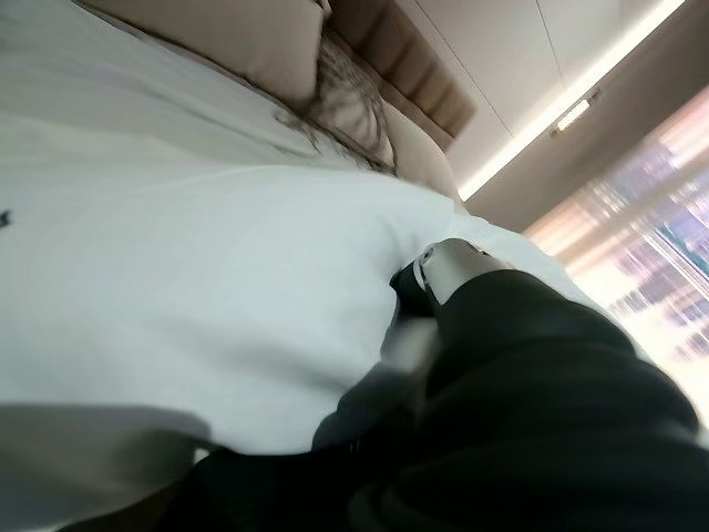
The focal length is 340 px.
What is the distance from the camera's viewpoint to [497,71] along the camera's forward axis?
189.1cm

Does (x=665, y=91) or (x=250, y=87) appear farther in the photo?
(x=665, y=91)

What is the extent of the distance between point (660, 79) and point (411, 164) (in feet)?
6.298

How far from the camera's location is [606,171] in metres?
2.288

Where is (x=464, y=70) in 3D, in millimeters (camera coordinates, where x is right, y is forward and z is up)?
(605, 1782, 1051)

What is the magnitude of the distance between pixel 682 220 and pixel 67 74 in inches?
115.04

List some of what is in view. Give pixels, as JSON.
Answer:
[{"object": "cloth", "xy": [222, 277]}]

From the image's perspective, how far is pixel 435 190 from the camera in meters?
1.444

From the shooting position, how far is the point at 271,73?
87.9 centimetres

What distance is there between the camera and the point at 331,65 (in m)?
1.034

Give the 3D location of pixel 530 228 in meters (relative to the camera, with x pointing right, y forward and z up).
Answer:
(1.376, 2.593, 0.325)

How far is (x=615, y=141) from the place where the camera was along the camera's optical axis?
2227mm

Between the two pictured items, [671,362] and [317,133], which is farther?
[671,362]

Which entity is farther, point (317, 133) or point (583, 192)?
point (583, 192)

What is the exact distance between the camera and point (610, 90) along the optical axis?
2.160m

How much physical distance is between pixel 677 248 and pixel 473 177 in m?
1.315

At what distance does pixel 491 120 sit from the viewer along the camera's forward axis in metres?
2.183

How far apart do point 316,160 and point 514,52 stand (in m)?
1.644
